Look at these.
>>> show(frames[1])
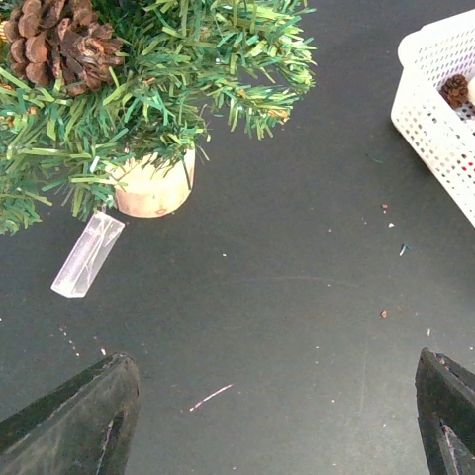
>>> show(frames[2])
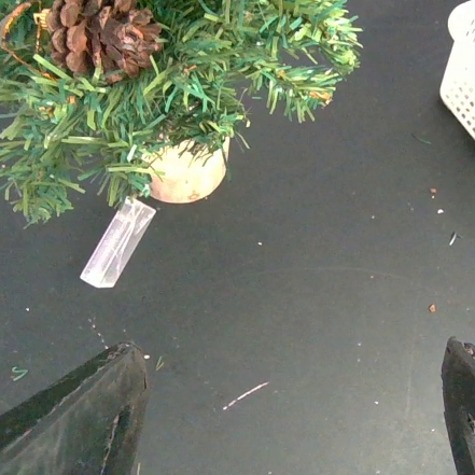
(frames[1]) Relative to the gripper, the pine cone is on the left.
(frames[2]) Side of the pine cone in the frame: left.
